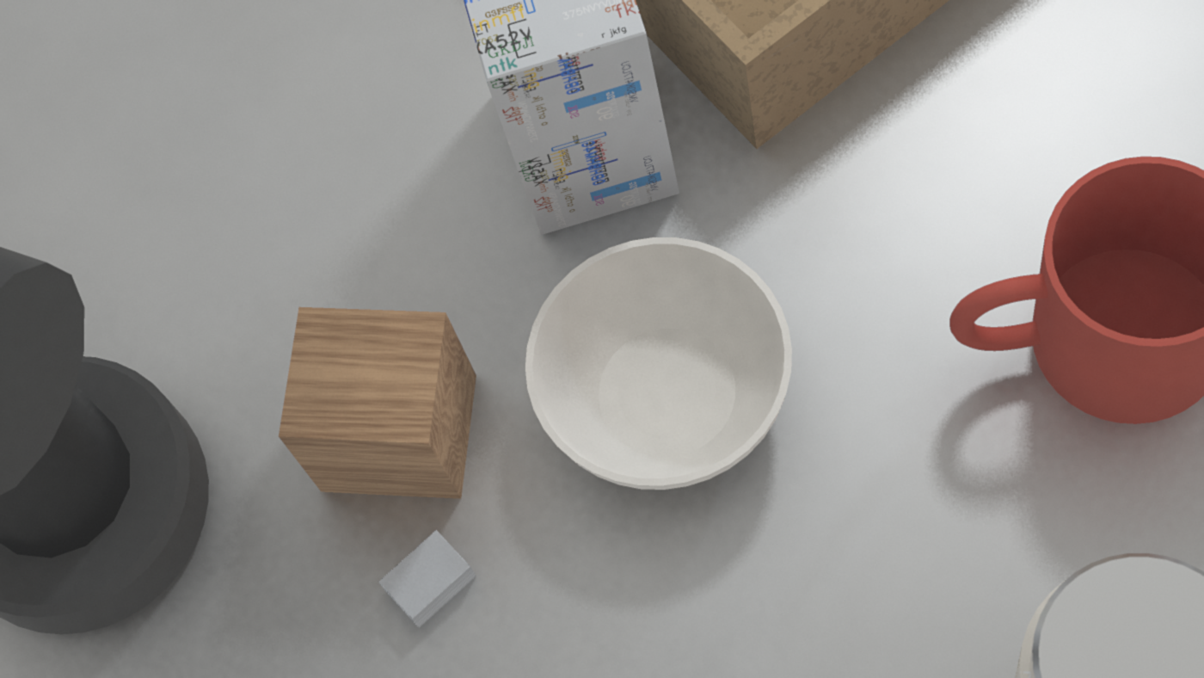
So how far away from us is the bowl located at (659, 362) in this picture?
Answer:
91.6 centimetres
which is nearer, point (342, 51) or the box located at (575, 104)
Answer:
the box located at (575, 104)
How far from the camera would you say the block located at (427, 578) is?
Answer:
88.0 centimetres
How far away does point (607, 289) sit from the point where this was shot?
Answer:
91.0 centimetres
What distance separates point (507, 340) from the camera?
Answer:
93.3 centimetres
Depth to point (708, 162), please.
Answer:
95.4 centimetres
